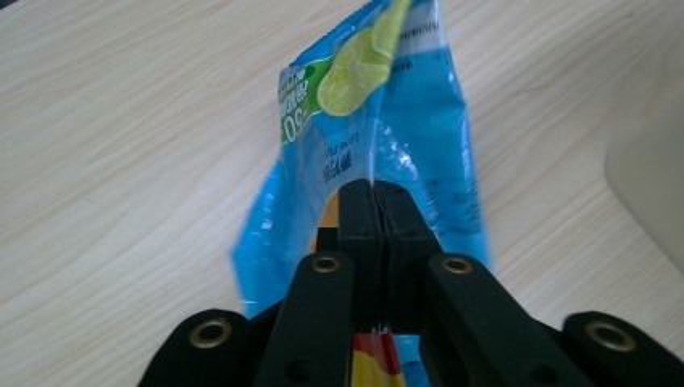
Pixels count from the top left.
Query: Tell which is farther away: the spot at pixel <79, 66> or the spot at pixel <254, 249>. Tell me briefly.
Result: The spot at pixel <79, 66> is farther.
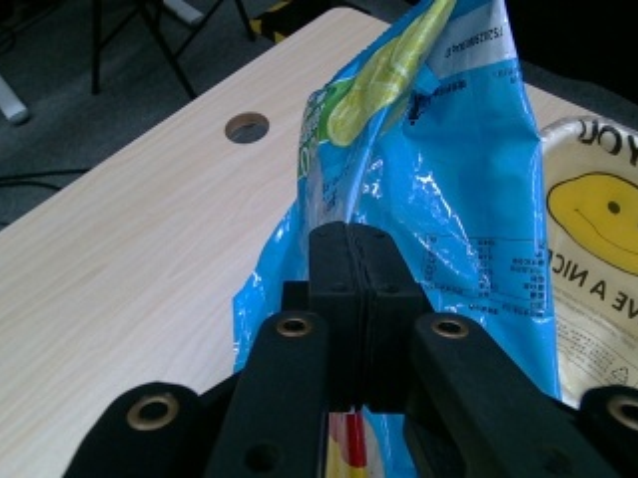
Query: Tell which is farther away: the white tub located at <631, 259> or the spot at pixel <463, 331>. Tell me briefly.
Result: The white tub located at <631, 259> is farther.
